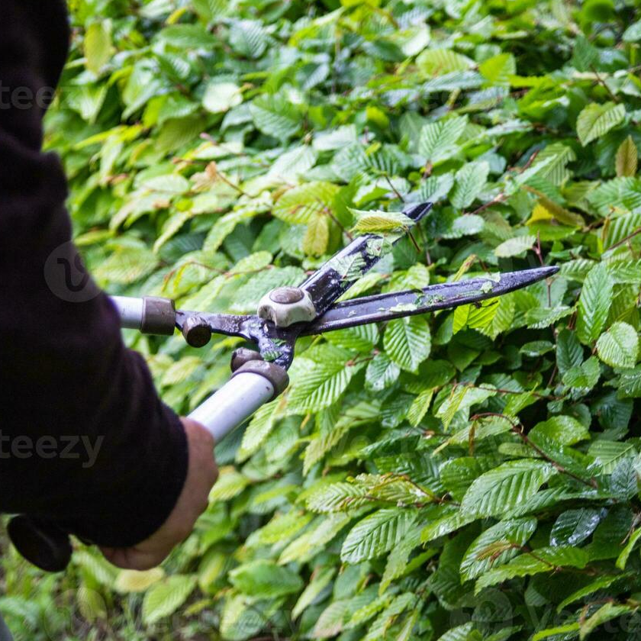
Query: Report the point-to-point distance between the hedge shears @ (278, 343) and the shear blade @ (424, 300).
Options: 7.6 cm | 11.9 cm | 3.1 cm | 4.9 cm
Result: 11.9 cm
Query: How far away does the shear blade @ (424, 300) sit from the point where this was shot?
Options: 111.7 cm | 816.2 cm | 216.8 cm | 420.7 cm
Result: 111.7 cm
